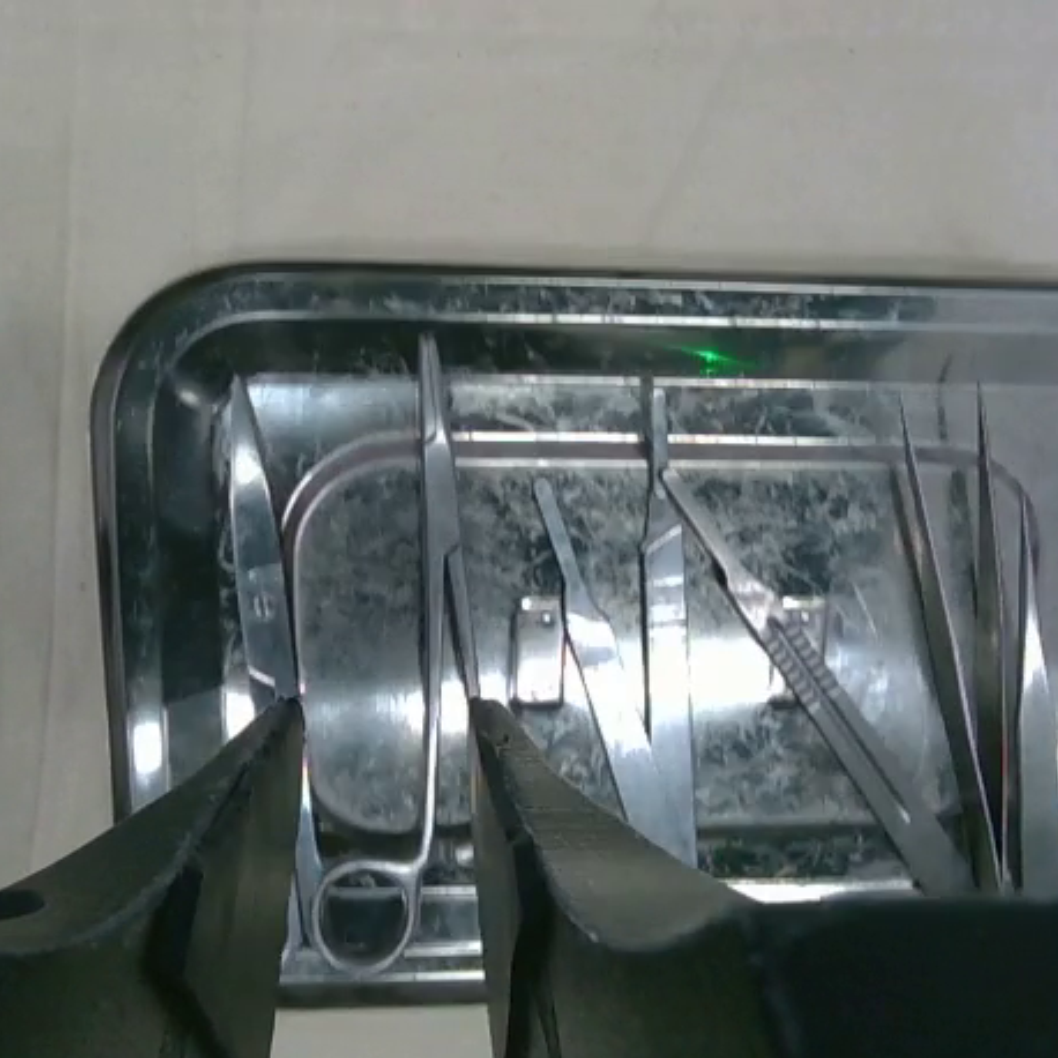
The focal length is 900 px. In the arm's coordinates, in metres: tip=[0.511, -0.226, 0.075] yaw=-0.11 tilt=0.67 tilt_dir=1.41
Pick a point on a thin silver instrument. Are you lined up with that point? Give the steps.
Thin silver instrument: at (446, 587)
Going straight down, the gripper lands at: (387, 634)
Offset right in the image: about 0.013 m
Offset up in the image: about 0.010 m
Image right, in the arm's axes = (cos(yaw), sin(yaw)) = (cos(-0.11), sin(-0.11)) = (0.994, -0.110)
Image up, in the arm's axes = (-sin(yaw), cos(yaw)) = (0.110, 0.994)
Move = offset right * image right + offset up * image up = 0.013 * (0.994, -0.110) + 0.010 * (0.110, 0.994) = (0.014, 0.009) m
New position = tip + move = (0.511, -0.226) + (0.014, 0.009) = (0.525, -0.217) m
Distance to move = sqrt(0.014^2 + 0.009^2) = 0.017 m
Lined up (within 0.02 m)? 0.017 < 0.02, so yes
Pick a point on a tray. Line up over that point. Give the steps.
Tray: at (784, 380)
Going straight down, the gripper lands at: (387, 634)
Offset right in the image: about 0.085 m
Offset up in the image: about 0.056 m
Image right, in the arm's axes = (cos(yaw), sin(yaw)) = (cos(-0.11), sin(-0.11)) = (0.994, -0.110)
Image up, in the arm's axes = (-sin(yaw), cos(yaw)) = (0.110, 0.994)
Move = offset right * image right + offset up * image up = 0.085 * (0.994, -0.110) + 0.056 * (0.110, 0.994) = (0.091, 0.046) m
New position = tip + move = (0.511, -0.226) + (0.091, 0.046) = (0.602, -0.180) m
Distance to move = sqrt(0.091^2 + 0.046^2) = 0.102 m
Already lined up (within 0.02 m)? 0.102 >= 0.02, so no
